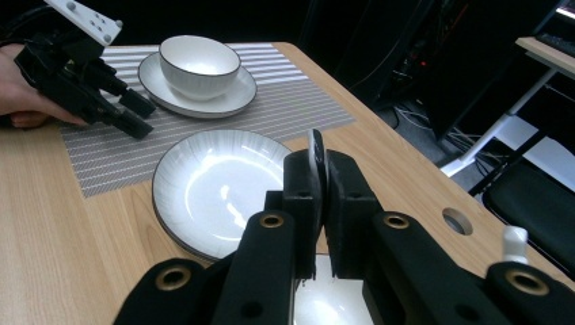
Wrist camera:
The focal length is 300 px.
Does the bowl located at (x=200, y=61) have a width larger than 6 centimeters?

yes

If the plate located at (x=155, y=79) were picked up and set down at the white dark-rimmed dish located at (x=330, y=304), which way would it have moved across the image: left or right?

right

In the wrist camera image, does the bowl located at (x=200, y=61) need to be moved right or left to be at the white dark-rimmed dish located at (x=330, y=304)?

right

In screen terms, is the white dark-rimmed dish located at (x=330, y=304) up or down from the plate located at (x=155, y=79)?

down

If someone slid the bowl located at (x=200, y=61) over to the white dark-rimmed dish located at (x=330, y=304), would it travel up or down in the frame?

down

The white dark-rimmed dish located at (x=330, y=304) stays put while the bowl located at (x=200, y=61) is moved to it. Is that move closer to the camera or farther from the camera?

closer

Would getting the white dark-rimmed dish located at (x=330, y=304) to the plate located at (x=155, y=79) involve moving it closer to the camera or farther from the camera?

farther

